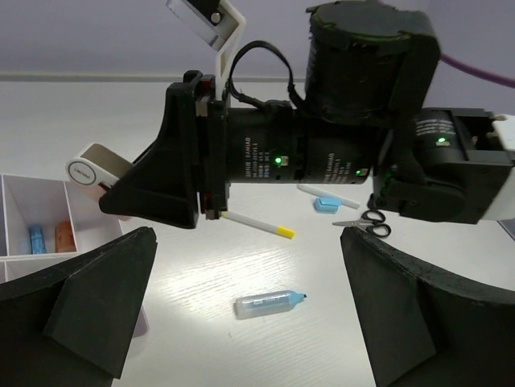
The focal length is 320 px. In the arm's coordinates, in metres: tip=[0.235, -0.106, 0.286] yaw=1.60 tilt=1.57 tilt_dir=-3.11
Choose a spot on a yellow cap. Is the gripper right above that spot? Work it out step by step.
Yellow cap: at (283, 231)
Where the gripper would land: (183, 361)
Offset right in the image: about 0.129 m
Offset up in the image: about 0.195 m
Image right, in the arm's axes = (cos(yaw), sin(yaw)) = (cos(1.60), sin(1.60)) = (-0.029, 1.000)
Image up, in the arm's axes = (-sin(yaw), cos(yaw)) = (-1.000, -0.029)
Move = offset right * image right + offset up * image up = 0.129 * (-0.029, 1.000) + 0.195 * (-1.000, -0.029) = (-0.199, 0.123) m
Goal = tip + move = (0.235, -0.106) + (-0.199, 0.123) = (0.036, 0.017) m
Distance to move = sqrt((-0.199)^2 + 0.123^2) = 0.234 m
Lined up (within 0.02 m)? 0.234 >= 0.02, so no
